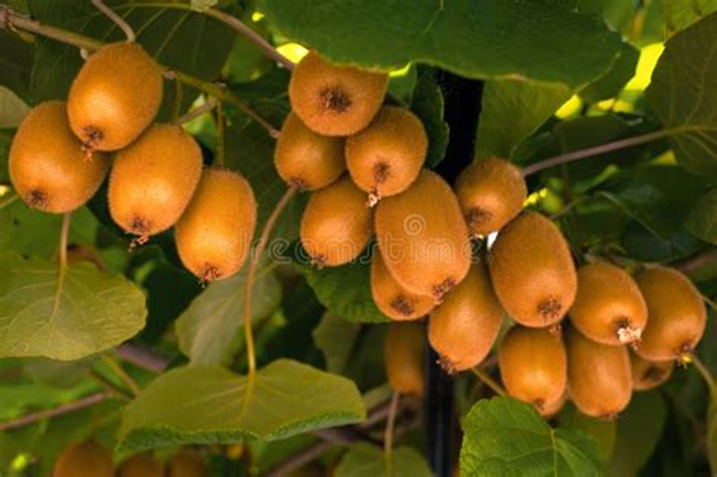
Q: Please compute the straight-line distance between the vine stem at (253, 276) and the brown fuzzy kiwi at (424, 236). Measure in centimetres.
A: 16.7 cm
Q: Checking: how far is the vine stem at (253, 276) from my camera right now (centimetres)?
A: 94.7 cm
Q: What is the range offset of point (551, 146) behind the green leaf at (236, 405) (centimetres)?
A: 15.5 cm
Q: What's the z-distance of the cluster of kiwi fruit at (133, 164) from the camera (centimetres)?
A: 80.8 cm
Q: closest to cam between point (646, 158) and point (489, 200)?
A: Point (489, 200)
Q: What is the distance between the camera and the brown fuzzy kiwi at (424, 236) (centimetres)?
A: 81.3 cm
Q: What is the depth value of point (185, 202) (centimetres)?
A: 81.1 cm
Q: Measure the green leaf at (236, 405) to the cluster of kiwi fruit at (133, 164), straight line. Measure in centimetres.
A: 16.1 cm
